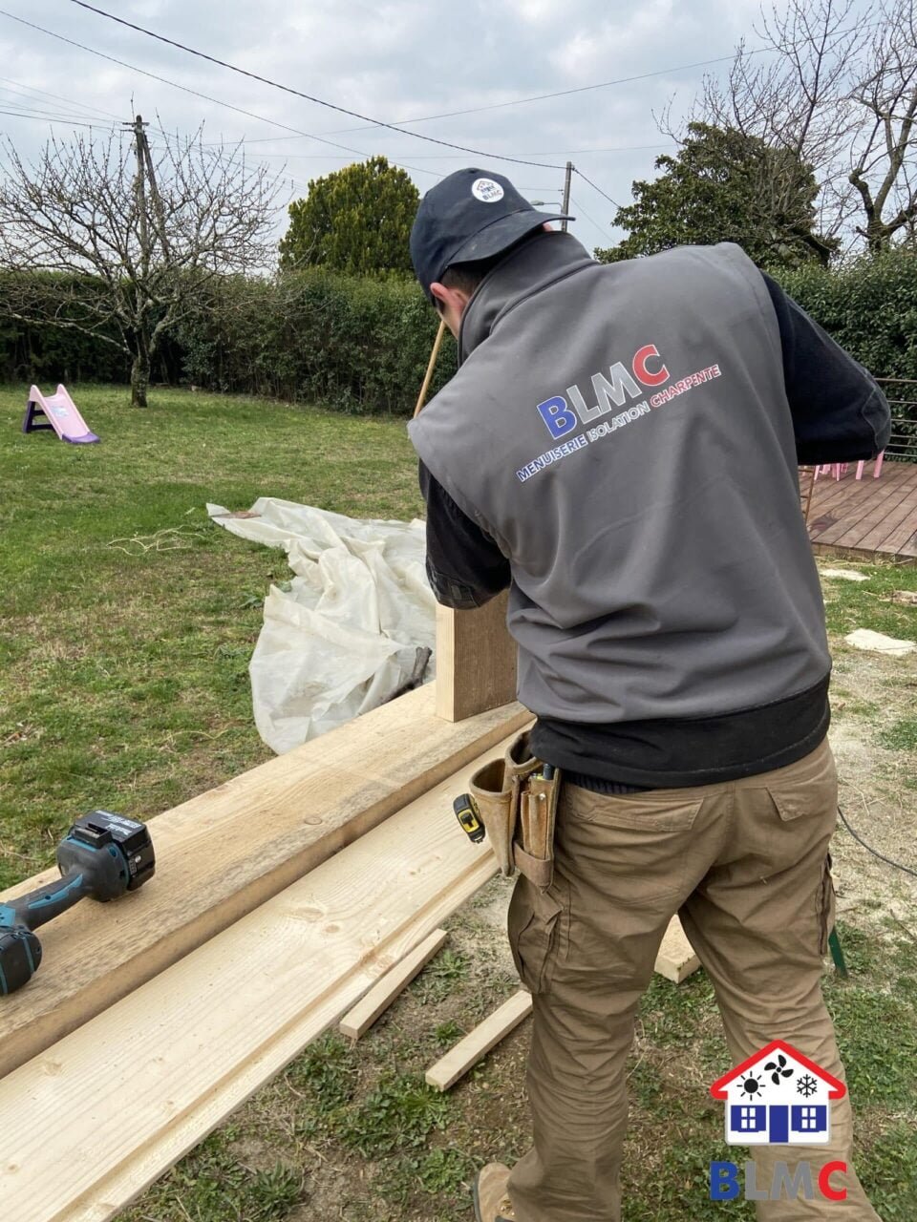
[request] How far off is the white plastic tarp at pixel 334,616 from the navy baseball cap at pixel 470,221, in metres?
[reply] Approximately 3.167 metres.
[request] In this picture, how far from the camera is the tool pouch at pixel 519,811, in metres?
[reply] 1.914 metres.
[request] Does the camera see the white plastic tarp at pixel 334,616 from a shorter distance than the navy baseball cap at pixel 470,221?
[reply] No.
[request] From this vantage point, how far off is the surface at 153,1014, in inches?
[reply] Approximately 78.2 inches.
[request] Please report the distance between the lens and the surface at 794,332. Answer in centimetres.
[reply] Its depth is about 186.9 centimetres.
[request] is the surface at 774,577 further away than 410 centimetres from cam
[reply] No.
